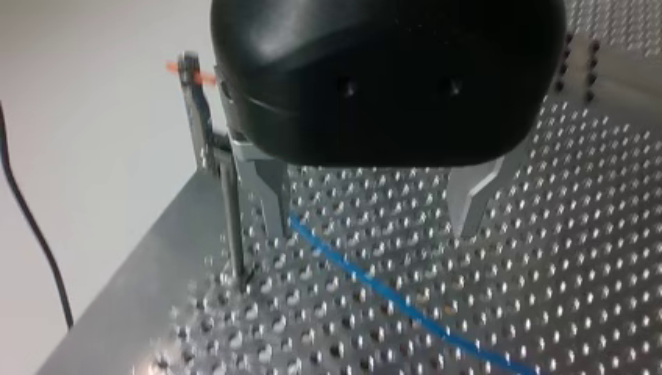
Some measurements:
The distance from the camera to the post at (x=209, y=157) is 23.0 cm.
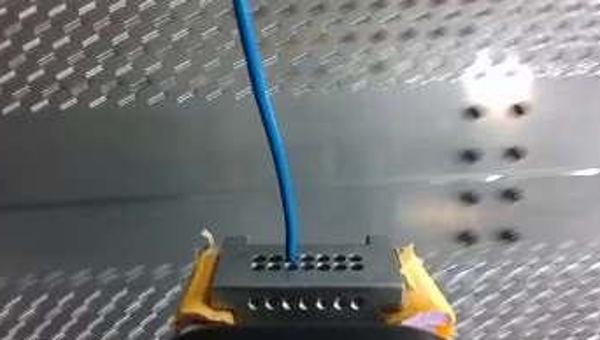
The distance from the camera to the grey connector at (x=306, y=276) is 11.4 cm.
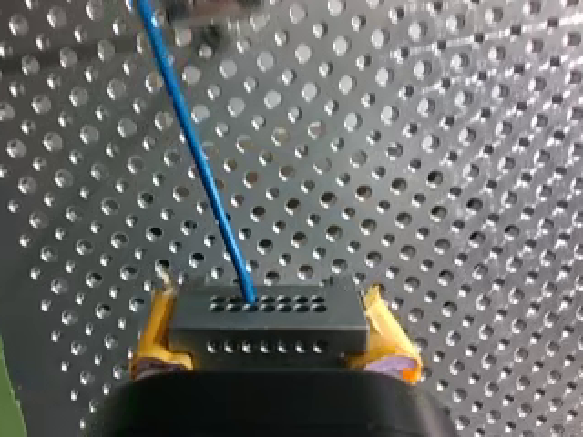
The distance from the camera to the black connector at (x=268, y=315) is 11.6 cm.
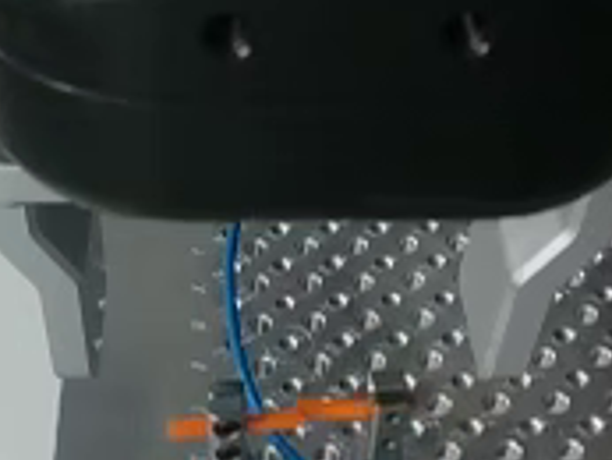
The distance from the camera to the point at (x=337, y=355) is 39.1 cm.
